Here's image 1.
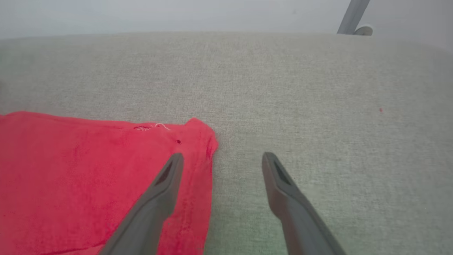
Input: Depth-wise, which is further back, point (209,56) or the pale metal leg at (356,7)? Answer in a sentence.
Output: The pale metal leg at (356,7) sits farther back.
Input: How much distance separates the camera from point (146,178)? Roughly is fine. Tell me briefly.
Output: 0.15 meters from the camera.
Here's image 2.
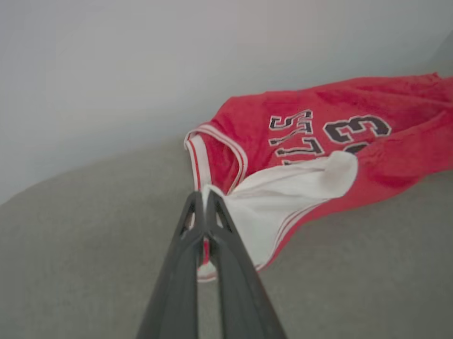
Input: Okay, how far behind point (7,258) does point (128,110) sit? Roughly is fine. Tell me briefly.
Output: By about 0.15 meters.
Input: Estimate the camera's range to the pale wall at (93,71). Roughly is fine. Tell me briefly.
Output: Around 0.32 meters.
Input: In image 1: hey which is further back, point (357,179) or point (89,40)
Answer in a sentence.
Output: It's point (89,40).
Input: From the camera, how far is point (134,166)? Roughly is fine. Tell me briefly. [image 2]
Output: About 0.33 meters.
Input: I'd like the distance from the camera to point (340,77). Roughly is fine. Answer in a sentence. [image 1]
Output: I'd estimate 0.23 meters.
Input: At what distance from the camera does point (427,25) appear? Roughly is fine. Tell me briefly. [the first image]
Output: Close to 0.48 meters.
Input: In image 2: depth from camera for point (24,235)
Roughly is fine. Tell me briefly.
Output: Somewhere near 0.27 meters.
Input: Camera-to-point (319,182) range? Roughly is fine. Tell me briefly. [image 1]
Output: Looks like 0.16 meters.
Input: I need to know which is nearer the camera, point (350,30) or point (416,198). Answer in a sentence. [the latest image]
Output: Point (416,198) is nearer.
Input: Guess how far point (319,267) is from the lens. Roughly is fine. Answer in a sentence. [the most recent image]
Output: It's about 0.25 meters away.
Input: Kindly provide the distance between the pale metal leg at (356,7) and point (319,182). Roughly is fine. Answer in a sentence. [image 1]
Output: The distance is about 0.49 meters.
